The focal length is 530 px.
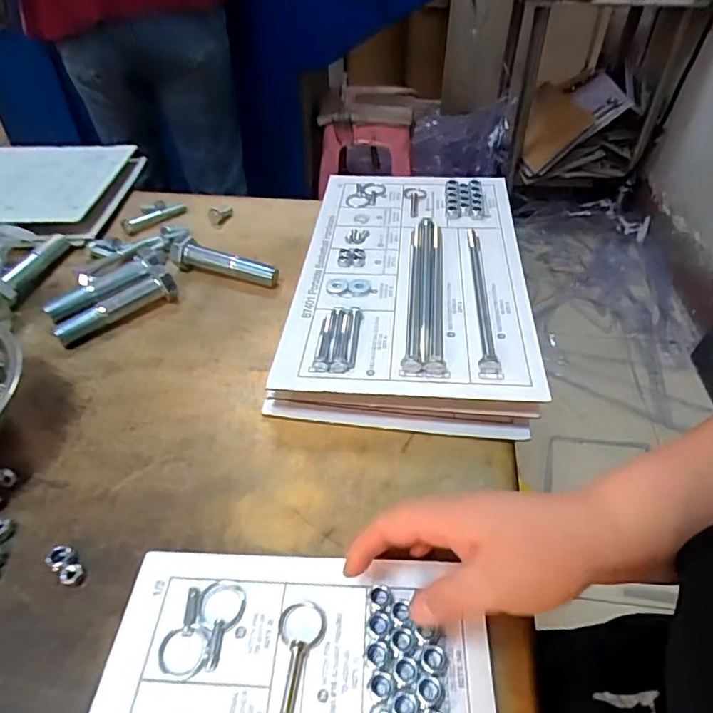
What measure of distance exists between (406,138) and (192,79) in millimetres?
862

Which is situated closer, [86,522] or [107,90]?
[86,522]

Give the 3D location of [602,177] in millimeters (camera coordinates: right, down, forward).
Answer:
(973, -706, 2091)

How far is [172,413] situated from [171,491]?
8.2cm

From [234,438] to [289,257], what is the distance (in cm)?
28.7

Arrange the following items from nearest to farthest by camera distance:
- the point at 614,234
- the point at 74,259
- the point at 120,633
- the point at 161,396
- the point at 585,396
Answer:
the point at 120,633, the point at 161,396, the point at 74,259, the point at 585,396, the point at 614,234

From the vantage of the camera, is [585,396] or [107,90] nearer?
[107,90]

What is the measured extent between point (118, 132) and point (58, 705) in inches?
49.27

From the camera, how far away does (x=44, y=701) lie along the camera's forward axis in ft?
0.998

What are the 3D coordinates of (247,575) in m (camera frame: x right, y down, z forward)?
(-0.072, 0.145, 0.349)

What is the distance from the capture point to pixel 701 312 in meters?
1.642

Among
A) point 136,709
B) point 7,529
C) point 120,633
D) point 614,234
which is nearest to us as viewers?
point 136,709

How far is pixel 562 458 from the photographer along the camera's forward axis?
4.257 feet

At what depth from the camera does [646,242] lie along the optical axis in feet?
6.633

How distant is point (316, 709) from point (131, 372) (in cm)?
33.1

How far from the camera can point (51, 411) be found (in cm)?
46.6

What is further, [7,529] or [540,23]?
[540,23]

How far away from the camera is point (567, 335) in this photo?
166.4 cm

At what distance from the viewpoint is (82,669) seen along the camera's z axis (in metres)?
0.315

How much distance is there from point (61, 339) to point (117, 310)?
58 mm

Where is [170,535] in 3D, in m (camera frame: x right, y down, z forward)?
(-0.133, 0.127, 0.377)

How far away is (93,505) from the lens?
397 millimetres

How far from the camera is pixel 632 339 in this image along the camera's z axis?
5.441 ft
